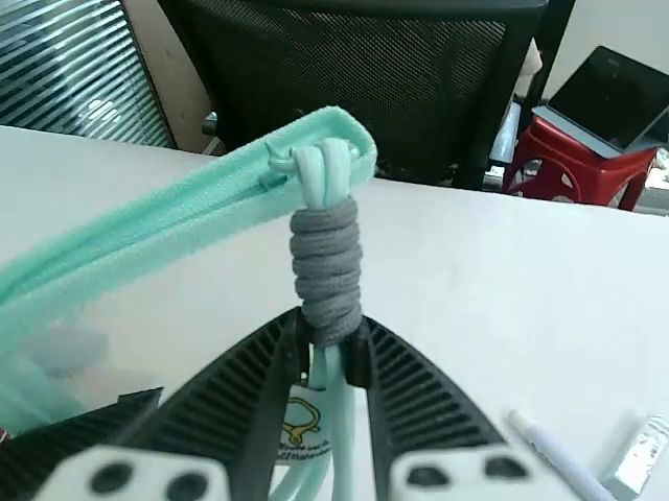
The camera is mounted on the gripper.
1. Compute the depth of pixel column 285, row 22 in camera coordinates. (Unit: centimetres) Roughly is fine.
51
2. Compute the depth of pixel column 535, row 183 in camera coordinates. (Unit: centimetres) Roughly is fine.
137
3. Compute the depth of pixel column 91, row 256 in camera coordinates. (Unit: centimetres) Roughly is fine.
14
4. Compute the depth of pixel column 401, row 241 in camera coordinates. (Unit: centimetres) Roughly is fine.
44
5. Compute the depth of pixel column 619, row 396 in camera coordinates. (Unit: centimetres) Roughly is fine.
33
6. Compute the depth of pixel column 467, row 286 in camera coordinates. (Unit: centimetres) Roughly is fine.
40
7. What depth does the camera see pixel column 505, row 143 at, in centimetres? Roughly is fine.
78
